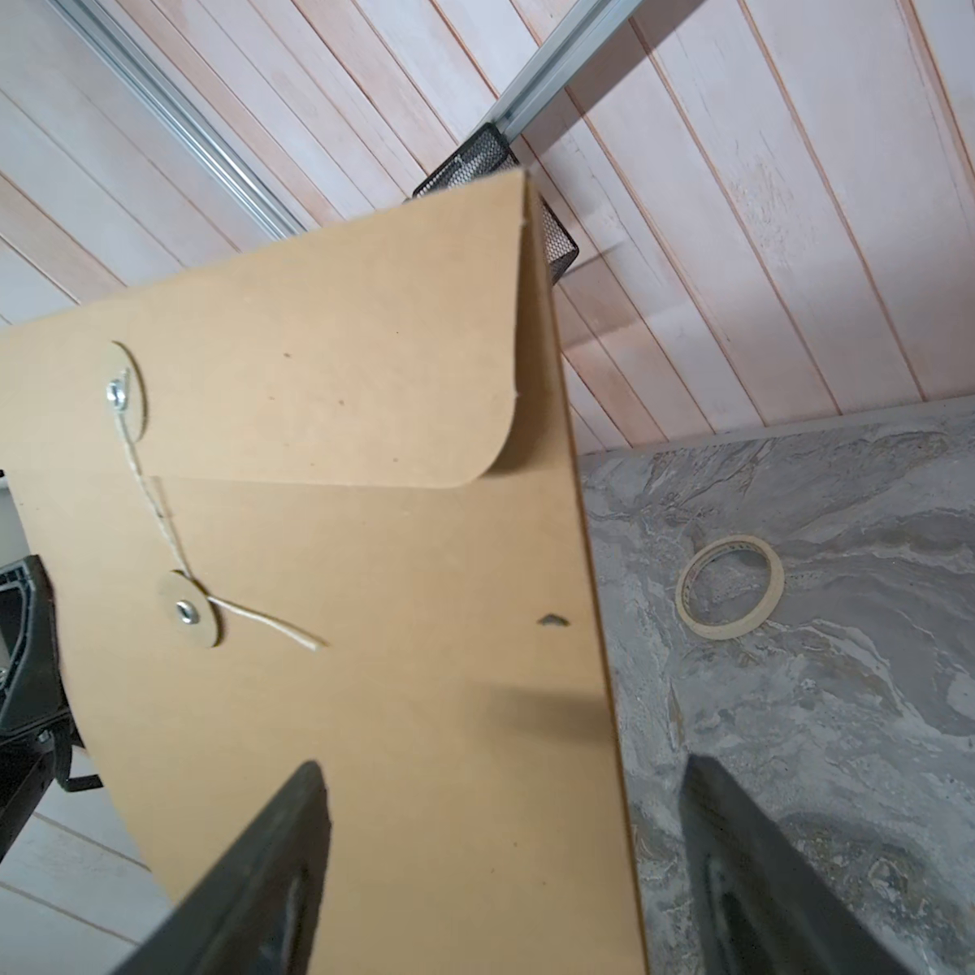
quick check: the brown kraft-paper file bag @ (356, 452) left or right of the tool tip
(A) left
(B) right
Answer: A
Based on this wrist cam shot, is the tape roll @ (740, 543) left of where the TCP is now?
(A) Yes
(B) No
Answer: B
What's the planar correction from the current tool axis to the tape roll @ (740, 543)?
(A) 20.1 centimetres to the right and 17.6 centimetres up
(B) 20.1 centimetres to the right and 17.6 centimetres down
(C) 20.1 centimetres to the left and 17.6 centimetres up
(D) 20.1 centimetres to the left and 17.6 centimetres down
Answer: B
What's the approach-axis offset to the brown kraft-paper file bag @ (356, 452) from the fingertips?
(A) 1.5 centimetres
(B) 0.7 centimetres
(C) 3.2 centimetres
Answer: C
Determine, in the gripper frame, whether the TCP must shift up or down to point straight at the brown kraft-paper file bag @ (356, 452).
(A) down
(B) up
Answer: B
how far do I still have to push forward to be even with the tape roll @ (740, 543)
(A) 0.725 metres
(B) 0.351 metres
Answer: B
